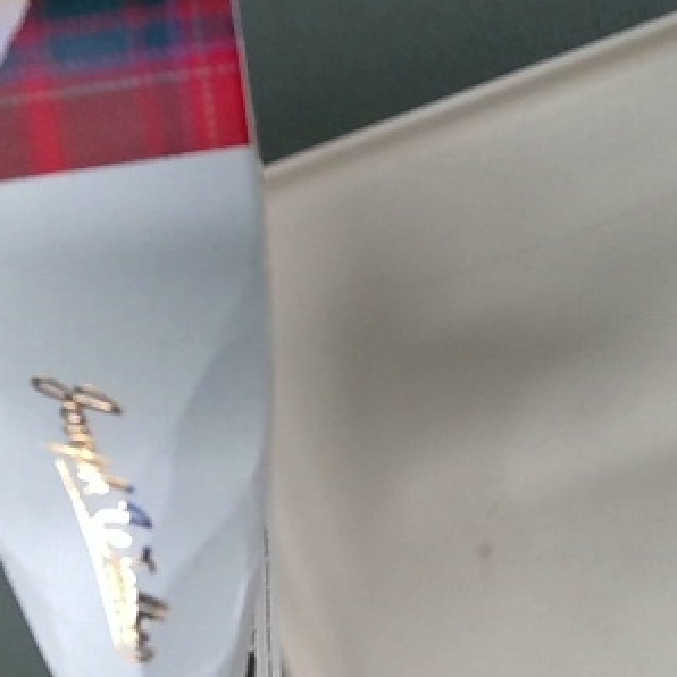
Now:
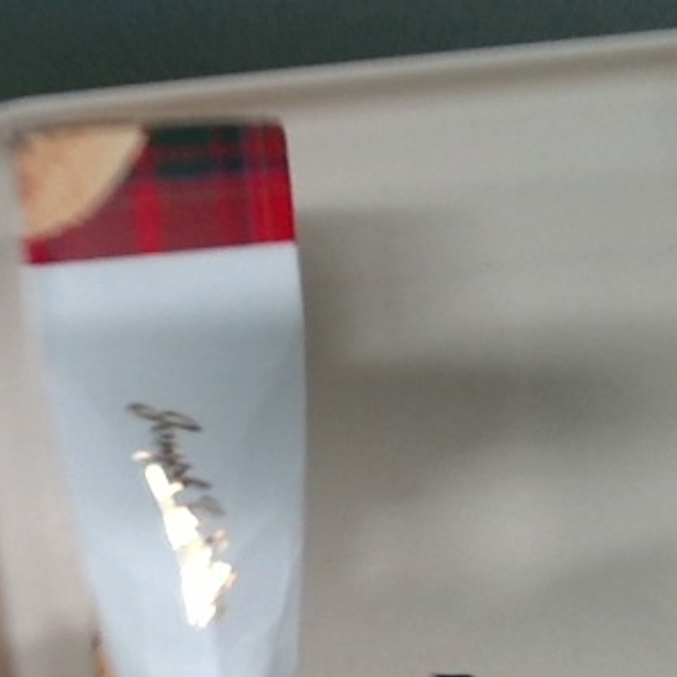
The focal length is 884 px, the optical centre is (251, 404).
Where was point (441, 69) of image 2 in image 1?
[531, 75]
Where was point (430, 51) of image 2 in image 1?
[518, 62]
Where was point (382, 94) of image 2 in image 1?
[487, 106]
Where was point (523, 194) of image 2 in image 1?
[619, 155]
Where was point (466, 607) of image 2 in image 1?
[644, 495]
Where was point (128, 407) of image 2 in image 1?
moved
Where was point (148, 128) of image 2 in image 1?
moved
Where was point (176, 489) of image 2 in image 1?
moved
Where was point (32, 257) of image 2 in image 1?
moved
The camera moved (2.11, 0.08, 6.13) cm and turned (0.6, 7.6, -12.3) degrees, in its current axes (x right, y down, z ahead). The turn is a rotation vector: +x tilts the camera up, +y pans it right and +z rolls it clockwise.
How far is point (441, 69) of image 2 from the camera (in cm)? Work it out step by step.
Same point in image 1: (531, 75)
Lens distortion: small
With the camera's turn undone = (531, 75) rotated by (-0.6, -7.6, 12.3) degrees = (466, 149)
Disparity in y = 149 − 69 = 80 px
Pixels from centre = 149 − 404 = -255 px
Depth = (focal length × move down − pixels from centre × move ahead) / disparity = (884 × 0.08 − (-255) × 6.13) / 80 = (70.72 − (-1563.15)) / 80 = 1633.87 / 80 = 20.4 cm
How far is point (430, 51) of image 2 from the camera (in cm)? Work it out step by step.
Same point in image 1: (518, 62)
Lens distortion: small
With the camera's turn undone = (518, 62) rotated by (-0.6, -7.6, 12.3) degrees = (457, 134)
Disparity in y = 134 − 51 = 83 px
Pixels from centre = 134 − 404 = -270 px
Depth = (focal length × move down − pixels from centre × move ahead) / disparity = (884 × 0.08 − (-270) × 6.13) / 83 = (70.72 − (-1655.1)) / 83 = 1725.82 / 83 = 20.8 cm
